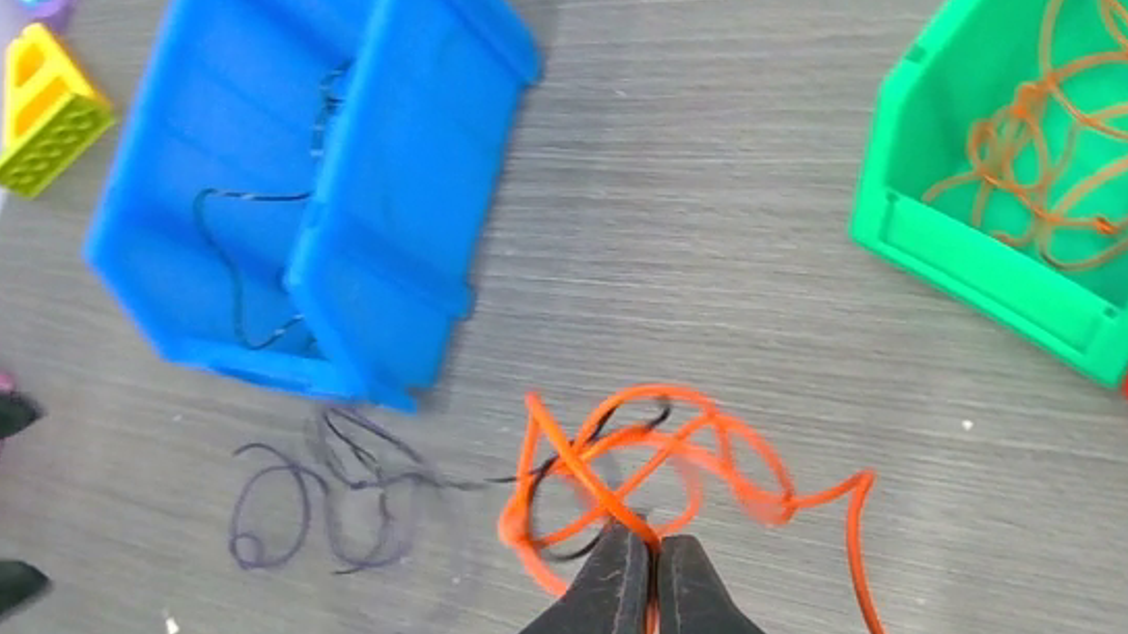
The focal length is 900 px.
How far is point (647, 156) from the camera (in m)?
0.45
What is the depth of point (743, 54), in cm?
44.3
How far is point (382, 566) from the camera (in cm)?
46.1
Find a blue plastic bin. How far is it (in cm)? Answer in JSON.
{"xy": [388, 15], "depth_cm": 39.2}
